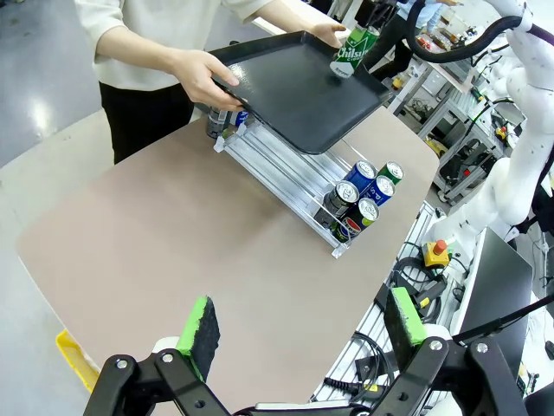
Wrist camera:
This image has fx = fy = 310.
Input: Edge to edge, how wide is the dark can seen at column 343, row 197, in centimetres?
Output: 5.0
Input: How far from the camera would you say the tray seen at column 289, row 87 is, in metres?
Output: 0.597
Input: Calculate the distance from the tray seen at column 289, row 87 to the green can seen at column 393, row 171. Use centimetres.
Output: 29.7
